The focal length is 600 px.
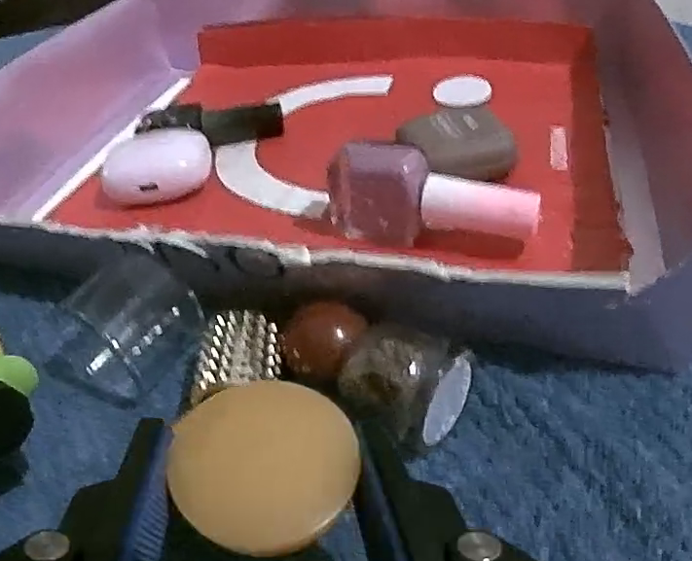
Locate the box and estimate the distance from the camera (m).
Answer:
(687, 281), 0.139 m

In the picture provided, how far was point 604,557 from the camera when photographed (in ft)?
0.421

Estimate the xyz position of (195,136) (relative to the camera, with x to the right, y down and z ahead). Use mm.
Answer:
(-68, -67, 263)

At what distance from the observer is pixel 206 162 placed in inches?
10.28

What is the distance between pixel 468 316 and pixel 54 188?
0.771 feet

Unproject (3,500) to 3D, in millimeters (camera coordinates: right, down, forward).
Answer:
(-104, 69, 154)

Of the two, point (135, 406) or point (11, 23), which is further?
point (11, 23)

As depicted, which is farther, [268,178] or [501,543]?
[268,178]

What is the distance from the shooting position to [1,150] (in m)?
0.269

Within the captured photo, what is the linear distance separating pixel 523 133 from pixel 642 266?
102 mm

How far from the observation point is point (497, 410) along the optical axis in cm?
16.6

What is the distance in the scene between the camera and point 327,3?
1.105 feet

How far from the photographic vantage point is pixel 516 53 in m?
0.321

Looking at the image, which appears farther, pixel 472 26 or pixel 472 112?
pixel 472 26

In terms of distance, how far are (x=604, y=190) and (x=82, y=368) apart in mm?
216

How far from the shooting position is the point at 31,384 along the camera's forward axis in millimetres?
151

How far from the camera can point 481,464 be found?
0.154 meters

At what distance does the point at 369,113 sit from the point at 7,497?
251mm

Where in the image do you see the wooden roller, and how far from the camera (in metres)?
(264, 471), 0.107 metres
